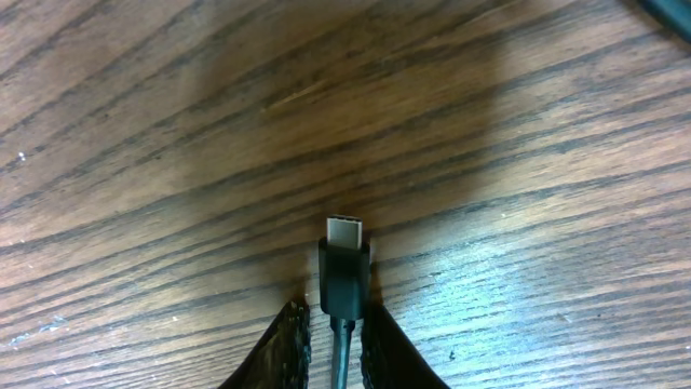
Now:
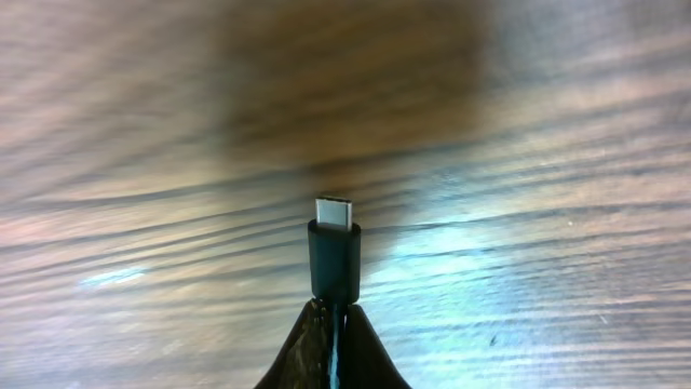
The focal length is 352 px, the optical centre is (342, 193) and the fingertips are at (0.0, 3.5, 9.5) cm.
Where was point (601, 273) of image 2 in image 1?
[552, 267]
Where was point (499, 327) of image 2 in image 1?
[455, 340]
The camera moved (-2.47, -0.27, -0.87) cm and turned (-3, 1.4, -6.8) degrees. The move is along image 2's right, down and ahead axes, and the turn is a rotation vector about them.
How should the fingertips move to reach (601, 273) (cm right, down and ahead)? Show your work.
Same point in image 1: (552, 267)
Lens distortion: small
Corrected for the turn = (552, 267) rotated by (3, -1.4, 6.8) degrees = (529, 270)
Parallax in x = 529 - 601 = -72 px
Pixels from centre = 529 - 342 = 187 px
Depth = (focal length * move right - pixels from centre * move ahead) / parallax = (352 * (-2.47) - 187 * (-0.87)) / (-72) = (-869.44 - (-162.69)) / (-72) = -706.75 / (-72) = 9.8 cm
Right of the camera = (x - centre x) * depth / focal length = (601 - 342) * 9.8 / 352 = 7.2 cm
Down from the camera = (y - centre y) * depth / focal length = (273 - 193) * 9.8 / 352 = 2.2 cm
Offset = (right, down, depth) - fingertips = (7.2, 2.2, 9.8) - (0.0, 3.5, 9.5) = (7.2, -1.3, 0.3) cm
Between the fingers? no
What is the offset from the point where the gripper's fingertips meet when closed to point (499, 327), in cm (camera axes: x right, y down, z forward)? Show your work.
Same point in image 1: (455, 340)
Lens distortion: small
Corrected for the turn = (455, 340) rotated by (3, -1.4, 6.8) degrees = (427, 329)
Parallax in x = 427 - 499 = -72 px
Pixels from centre = 427 - 342 = 85 px
Depth = (focal length * move right - pixels from centre * move ahead) / parallax = (352 * (-2.47) - 85 * (-0.87)) / (-72) = (-869.44 - (-73.95)) / (-72) = -795.49 / (-72) = 11.0 cm
Right of the camera = (x - centre x) * depth / focal length = (499 - 342) * 11.0 / 352 = 4.9 cm
Down from the camera = (y - centre y) * depth / focal length = (327 - 193) * 11.0 / 352 = 4.2 cm
Offset = (right, down, depth) - fingertips = (4.9, 4.2, 11.0) - (0.0, 3.5, 9.5) = (4.9, 0.7, 1.5) cm
Between the fingers? maybe
